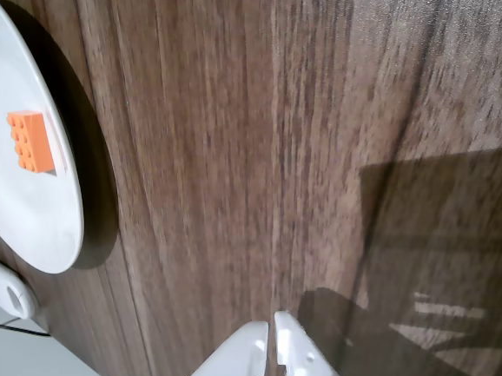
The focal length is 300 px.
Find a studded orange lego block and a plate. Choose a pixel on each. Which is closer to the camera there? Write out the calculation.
Studded orange lego block: at (28, 124), depth ≈ 15.2 cm
Plate: at (34, 210), depth ≈ 20.0 cm
Depths: 15.2 < 20.0
Closer to the camera: studded orange lego block
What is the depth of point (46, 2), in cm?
14.0
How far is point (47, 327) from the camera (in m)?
0.304
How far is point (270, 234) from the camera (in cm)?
11.4
